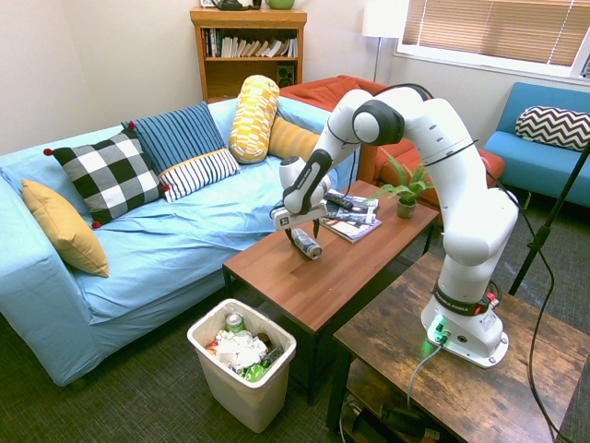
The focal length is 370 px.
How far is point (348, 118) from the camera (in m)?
0.895
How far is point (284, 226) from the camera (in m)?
1.304
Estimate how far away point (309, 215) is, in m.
1.311
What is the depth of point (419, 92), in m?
0.837
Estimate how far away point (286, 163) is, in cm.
116.9
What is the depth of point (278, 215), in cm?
127.1
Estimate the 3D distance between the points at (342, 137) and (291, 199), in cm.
25.3
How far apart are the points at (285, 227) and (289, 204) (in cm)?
21.6
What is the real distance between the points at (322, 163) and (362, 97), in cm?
19.9
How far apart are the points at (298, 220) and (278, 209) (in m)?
0.084
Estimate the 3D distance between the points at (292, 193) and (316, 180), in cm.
10.0
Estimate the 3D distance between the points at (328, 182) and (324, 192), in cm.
3.5
